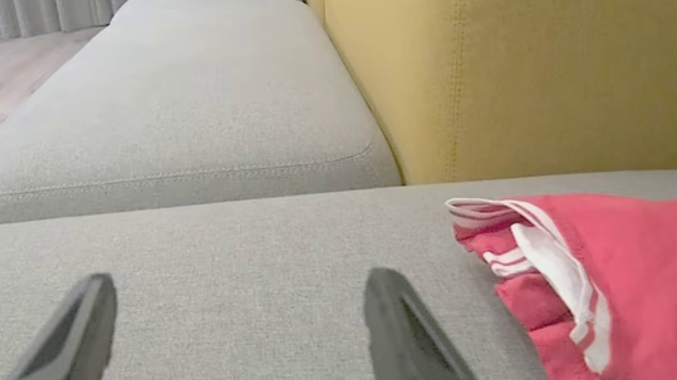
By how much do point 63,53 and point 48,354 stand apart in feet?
10.84

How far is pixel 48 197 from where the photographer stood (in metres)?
0.67

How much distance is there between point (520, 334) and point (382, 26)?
592 mm

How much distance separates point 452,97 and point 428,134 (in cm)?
5.6

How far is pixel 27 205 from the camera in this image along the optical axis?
2.174ft

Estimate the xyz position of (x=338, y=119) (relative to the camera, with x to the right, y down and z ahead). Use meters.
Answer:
(-0.002, -0.086, 0.784)

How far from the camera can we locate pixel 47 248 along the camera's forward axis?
0.45 metres

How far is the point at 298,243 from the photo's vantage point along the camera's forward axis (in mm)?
433

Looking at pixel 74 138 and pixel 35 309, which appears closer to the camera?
pixel 35 309

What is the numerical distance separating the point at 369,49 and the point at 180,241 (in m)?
0.56

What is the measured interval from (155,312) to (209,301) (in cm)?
3.3

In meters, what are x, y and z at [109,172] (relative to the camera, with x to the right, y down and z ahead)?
(-0.261, -0.022, 0.684)

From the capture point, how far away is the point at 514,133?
648mm

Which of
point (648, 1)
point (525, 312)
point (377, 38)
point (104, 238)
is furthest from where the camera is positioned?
point (377, 38)

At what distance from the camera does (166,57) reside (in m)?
1.05

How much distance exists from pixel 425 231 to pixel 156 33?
38.72 inches

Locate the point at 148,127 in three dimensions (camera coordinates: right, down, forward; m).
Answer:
(-0.234, -0.079, 0.751)

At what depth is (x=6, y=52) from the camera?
3205 millimetres

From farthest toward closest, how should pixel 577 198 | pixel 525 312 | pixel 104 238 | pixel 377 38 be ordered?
pixel 377 38, pixel 104 238, pixel 577 198, pixel 525 312

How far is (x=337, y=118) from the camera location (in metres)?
0.78

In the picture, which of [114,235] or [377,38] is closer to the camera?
[114,235]

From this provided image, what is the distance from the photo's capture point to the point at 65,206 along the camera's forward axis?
666 mm
